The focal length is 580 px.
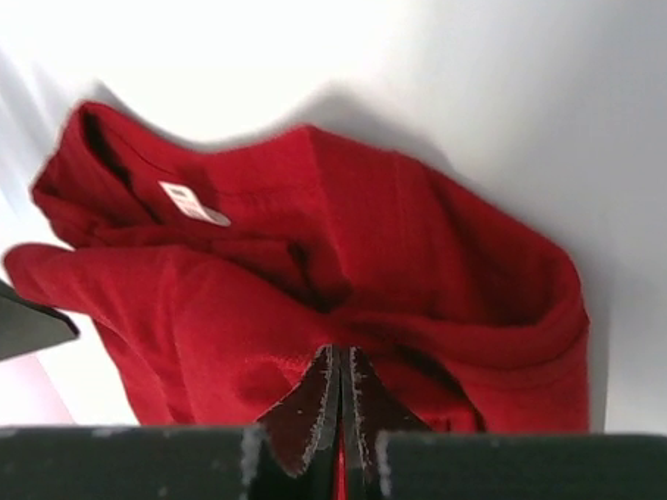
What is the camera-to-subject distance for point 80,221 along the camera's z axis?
11.23 inches

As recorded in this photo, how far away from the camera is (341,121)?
16.4cm

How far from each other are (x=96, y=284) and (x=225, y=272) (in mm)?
73

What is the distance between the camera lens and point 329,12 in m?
0.147

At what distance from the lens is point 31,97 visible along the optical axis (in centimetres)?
31.5

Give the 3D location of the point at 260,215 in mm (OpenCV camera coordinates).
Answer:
(-26, -13, 203)

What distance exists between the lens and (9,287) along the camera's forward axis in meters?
0.314

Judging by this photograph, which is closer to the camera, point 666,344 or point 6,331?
point 666,344

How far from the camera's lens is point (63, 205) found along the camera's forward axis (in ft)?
0.948

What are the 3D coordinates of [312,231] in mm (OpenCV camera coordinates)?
(-7, -7, 190)

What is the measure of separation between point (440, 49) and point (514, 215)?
4.3 centimetres

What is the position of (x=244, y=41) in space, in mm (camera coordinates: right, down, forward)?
(-27, -64, 175)

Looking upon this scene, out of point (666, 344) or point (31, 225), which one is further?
point (31, 225)

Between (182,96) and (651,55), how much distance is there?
15.9cm

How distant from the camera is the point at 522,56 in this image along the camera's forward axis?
0.391ft

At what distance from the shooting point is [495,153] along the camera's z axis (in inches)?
5.33

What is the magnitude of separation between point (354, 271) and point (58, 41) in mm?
185

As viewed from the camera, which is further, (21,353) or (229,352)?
(21,353)

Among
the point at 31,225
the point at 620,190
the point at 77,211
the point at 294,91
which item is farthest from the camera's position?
the point at 31,225

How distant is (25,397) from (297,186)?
786 mm

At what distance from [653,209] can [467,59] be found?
0.167ft

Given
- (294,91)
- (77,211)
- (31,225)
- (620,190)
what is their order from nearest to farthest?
(620,190)
(294,91)
(77,211)
(31,225)

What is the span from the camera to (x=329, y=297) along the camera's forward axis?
195mm
